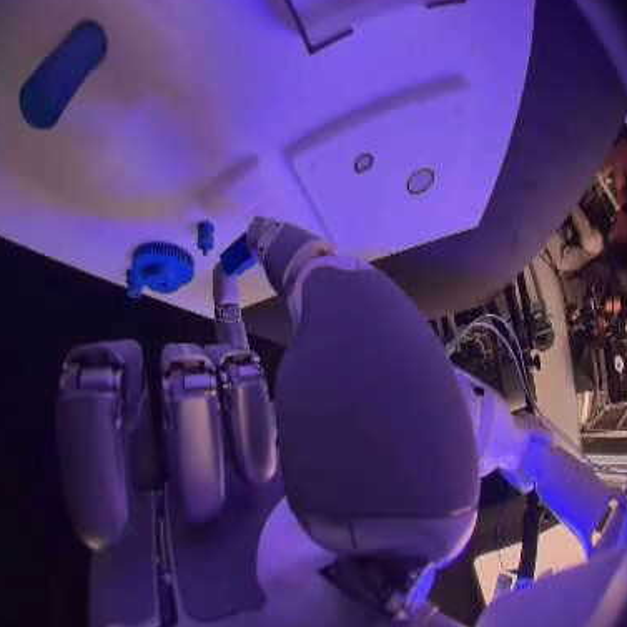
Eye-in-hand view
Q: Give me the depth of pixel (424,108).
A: It's 0.099 m away.
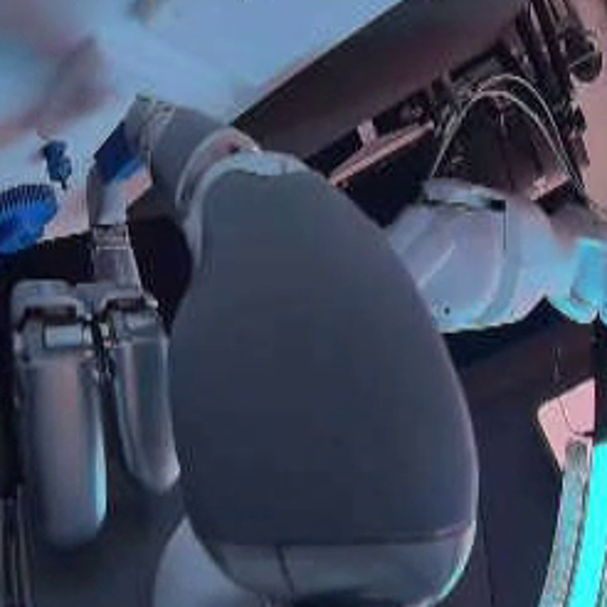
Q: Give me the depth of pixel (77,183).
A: It's 0.183 m away.
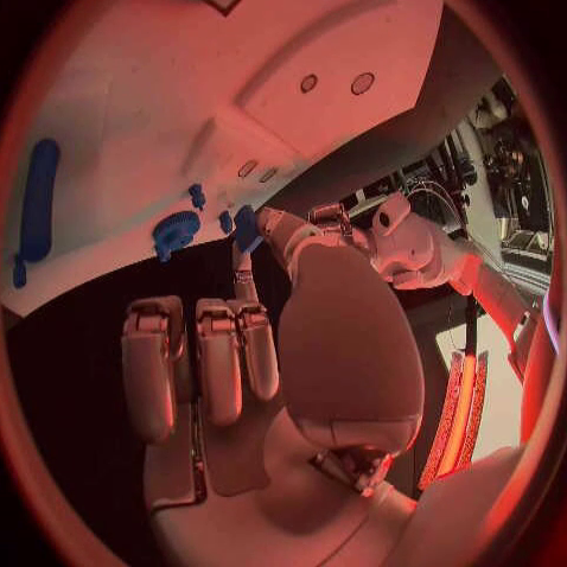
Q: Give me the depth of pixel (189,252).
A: It's 0.278 m away.
